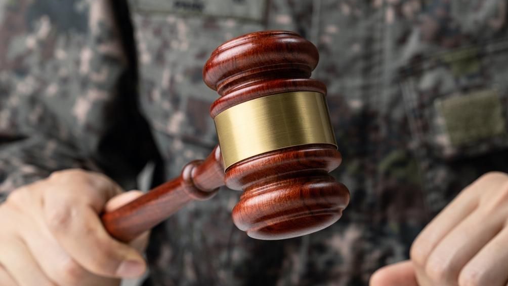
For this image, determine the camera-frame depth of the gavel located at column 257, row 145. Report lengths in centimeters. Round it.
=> Depth: 40 cm.
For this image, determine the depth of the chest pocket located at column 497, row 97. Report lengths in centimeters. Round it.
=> Depth: 68 cm.
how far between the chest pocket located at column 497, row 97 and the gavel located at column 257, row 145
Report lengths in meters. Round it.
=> ~0.31 m
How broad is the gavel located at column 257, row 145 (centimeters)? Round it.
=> I'd estimate 10 cm.
